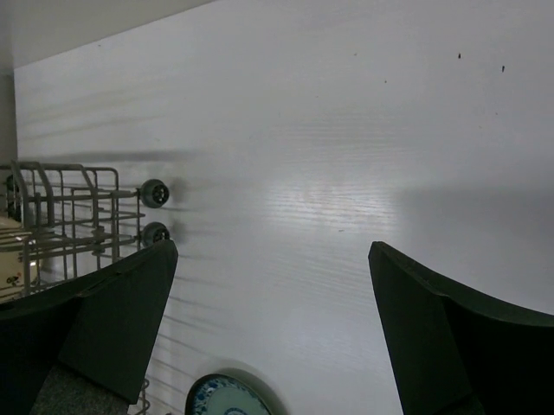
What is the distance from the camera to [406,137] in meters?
0.280

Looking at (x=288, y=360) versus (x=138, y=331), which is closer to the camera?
(x=138, y=331)

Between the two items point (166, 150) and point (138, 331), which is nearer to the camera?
point (138, 331)

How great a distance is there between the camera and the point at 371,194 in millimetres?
298

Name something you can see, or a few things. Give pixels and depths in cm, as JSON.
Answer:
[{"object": "tabletop", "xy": [346, 130], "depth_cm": 30.6}]

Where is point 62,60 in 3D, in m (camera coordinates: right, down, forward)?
(-0.365, -0.237, 0.552)

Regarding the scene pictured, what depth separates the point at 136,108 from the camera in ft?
1.511

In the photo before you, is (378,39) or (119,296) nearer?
(119,296)

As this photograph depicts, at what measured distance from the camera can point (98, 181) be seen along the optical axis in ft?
1.699

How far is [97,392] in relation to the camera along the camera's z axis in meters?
0.089

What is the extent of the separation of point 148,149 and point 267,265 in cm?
23.3

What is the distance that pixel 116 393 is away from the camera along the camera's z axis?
3.88 inches

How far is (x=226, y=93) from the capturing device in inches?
14.81

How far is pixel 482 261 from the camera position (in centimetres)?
25.6

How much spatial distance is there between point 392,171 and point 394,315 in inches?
7.53

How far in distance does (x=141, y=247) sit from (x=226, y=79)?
0.226m

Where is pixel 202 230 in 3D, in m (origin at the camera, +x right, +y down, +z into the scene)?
(-0.099, 0.031, 0.409)

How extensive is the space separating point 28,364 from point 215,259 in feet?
1.108
